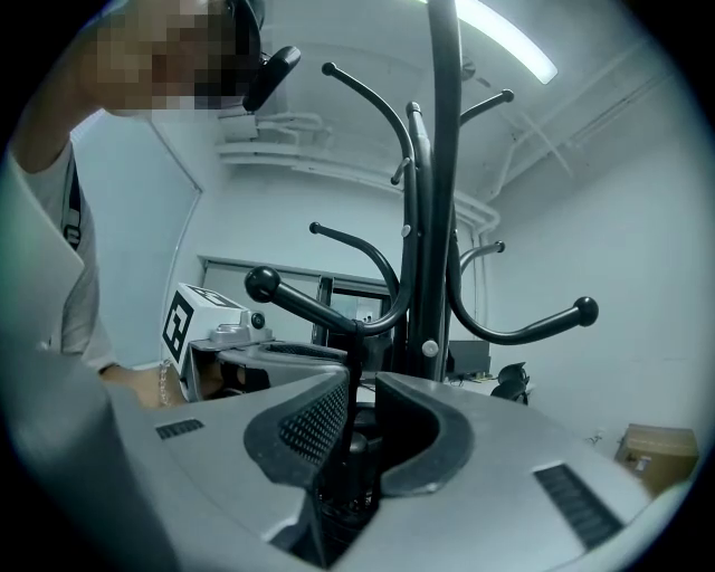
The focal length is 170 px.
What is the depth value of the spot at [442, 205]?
9.6 centimeters
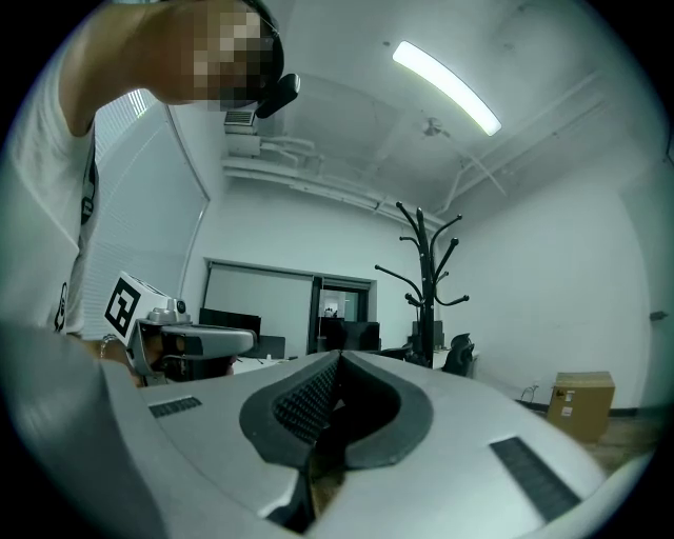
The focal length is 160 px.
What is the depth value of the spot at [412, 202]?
288.3 centimeters
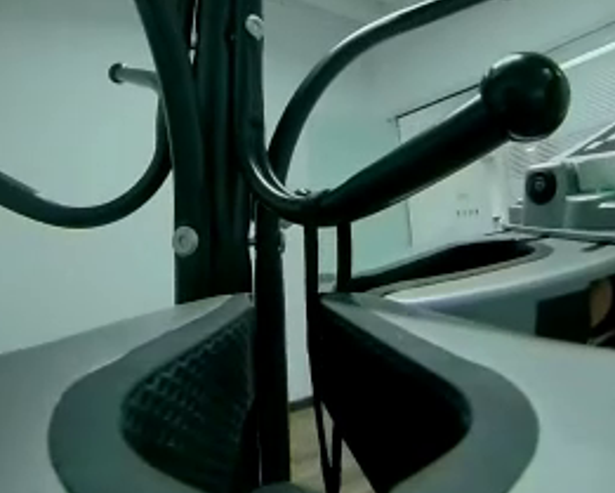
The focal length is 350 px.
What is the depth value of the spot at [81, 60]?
182.8 centimeters
